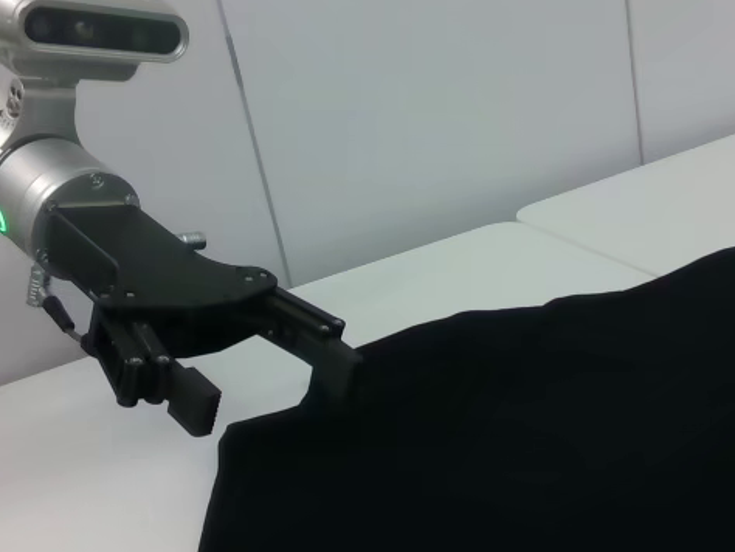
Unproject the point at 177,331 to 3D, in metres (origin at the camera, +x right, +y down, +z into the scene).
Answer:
(-0.088, 0.025, 0.434)

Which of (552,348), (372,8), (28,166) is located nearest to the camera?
(28,166)

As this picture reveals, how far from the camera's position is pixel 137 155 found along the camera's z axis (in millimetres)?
840

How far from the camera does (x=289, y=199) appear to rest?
897mm

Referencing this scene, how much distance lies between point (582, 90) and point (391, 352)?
0.418 m

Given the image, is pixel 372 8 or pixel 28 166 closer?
pixel 28 166

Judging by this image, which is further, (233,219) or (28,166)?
(233,219)

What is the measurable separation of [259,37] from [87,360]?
31.8 cm

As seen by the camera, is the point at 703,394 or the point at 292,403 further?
the point at 292,403

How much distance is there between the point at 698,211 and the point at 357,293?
29.7 centimetres

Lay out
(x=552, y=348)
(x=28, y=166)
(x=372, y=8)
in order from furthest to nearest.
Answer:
(x=372, y=8)
(x=552, y=348)
(x=28, y=166)

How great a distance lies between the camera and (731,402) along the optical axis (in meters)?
0.520

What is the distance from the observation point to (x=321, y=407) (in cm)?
60.8

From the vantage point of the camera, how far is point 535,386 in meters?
0.577

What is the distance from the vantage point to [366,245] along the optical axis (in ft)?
3.074

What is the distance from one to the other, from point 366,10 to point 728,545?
583mm

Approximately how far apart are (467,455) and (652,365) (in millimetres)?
135

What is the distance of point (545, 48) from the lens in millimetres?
914

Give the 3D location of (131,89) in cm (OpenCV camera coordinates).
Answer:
(-20.6, -16.3, 81.7)

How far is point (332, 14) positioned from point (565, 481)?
51.1 centimetres

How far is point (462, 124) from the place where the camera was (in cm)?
91.9

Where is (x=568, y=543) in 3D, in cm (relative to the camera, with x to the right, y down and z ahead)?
(9.3, 12.4, 44.2)

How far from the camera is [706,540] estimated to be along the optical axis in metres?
0.425
